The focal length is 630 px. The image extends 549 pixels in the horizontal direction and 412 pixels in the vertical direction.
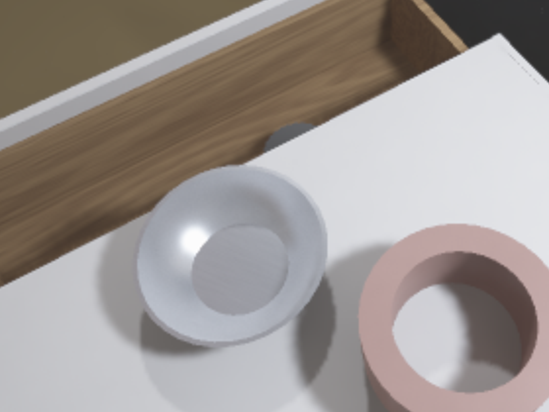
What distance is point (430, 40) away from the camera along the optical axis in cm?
54.4

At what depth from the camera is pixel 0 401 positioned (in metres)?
0.400

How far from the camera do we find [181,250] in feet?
1.365

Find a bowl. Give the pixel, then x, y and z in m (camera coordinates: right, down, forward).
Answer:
(230,256), at (-0.027, 0.031, 0.415)

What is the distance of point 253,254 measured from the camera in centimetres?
41.3

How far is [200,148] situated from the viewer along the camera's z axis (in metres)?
0.599

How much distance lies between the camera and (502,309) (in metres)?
0.373

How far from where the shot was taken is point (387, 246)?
1.326ft

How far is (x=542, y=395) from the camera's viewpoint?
0.302m
